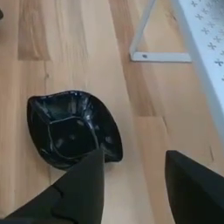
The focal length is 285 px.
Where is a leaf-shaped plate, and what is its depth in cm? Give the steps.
Position in the image: (72, 128)
Edge pixels: (30, 136), (115, 122)
Apparent size = sqrt((115 - 30)**2 + (136 - 122)**2) = 86 px
True size ~ 8.7 cm
Distance from the camera = focal length * true size / apparent size = 285 * 8.7 / 86 = 28.8 cm
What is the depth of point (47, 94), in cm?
33.0
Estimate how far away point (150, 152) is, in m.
0.317
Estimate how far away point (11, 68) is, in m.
0.339
